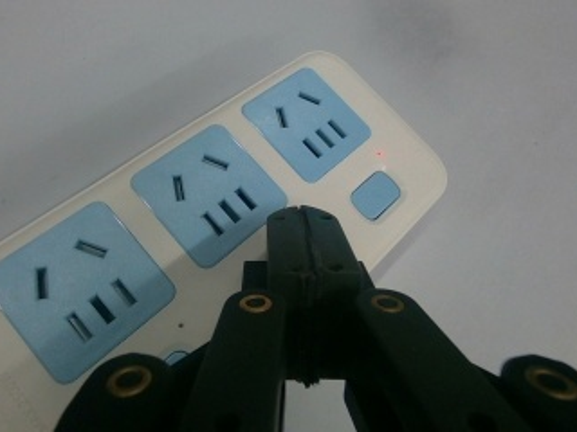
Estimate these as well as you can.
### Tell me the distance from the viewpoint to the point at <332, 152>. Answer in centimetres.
12.9 centimetres

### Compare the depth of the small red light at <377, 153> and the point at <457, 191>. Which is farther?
the point at <457, 191>

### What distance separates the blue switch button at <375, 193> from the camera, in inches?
5.1 inches

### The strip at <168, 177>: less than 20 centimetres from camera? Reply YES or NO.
YES

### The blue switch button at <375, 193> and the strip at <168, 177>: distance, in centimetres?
6.5 centimetres

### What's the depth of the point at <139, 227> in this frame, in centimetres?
10.3 centimetres

